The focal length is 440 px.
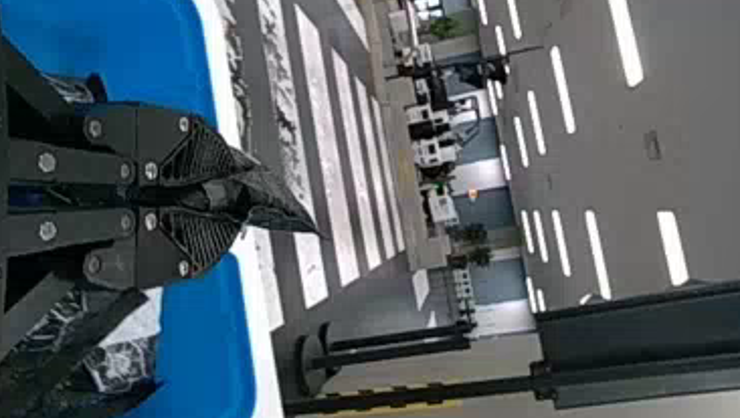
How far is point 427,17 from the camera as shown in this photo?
1097.3cm

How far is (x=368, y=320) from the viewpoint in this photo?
12.095ft

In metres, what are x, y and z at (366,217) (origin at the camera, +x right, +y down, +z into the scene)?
(-0.028, 0.077, 4.313)

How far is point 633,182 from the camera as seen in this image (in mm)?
4240

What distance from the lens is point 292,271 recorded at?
93.81 inches

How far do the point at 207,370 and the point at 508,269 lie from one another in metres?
11.238

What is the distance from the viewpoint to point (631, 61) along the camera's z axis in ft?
12.198

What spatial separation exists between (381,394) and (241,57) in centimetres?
182.3

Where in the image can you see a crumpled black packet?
(284,204)

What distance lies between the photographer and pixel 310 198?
2.914 meters

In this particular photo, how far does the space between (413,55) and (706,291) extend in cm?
746.0

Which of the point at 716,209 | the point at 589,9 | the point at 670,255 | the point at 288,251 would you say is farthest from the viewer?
the point at 589,9

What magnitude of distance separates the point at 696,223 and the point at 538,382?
2698 millimetres

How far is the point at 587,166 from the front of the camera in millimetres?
5548

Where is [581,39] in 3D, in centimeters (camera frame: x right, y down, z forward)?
(239.1, -192.6, 483.1)

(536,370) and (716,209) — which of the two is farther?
(716,209)

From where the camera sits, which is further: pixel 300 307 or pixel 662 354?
pixel 300 307

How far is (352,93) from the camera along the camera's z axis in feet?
15.884
